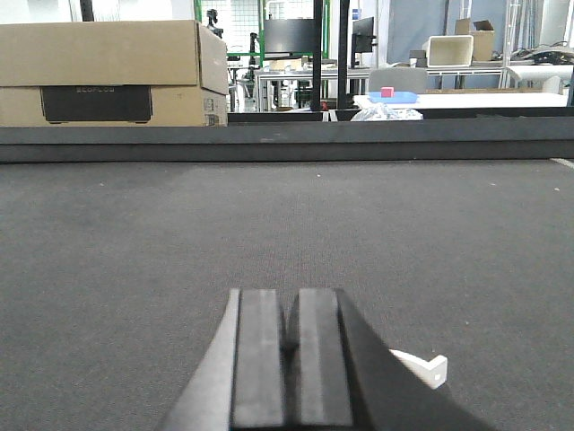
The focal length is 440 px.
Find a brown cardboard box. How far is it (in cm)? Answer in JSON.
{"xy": [124, 72], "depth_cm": 93.1}
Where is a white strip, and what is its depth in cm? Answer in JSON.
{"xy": [565, 162], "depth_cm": 87.3}
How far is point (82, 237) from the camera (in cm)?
59.6
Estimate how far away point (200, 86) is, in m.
0.938
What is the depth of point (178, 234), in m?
0.595
